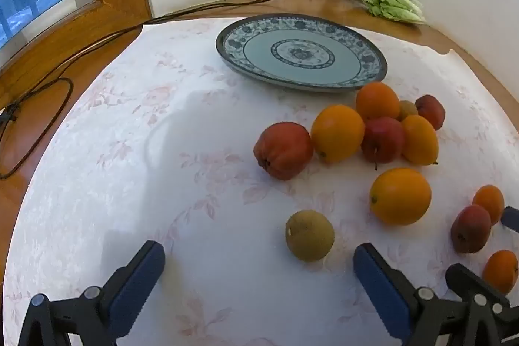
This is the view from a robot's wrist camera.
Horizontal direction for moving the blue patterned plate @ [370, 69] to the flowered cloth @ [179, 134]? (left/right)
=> left
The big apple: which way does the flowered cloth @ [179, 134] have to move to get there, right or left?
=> right
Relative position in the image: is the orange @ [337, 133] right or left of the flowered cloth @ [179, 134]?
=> right
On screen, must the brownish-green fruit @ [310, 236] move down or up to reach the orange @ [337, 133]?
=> up
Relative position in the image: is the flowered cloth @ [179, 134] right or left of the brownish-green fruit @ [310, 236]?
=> left
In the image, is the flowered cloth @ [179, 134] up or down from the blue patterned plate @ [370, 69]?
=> down
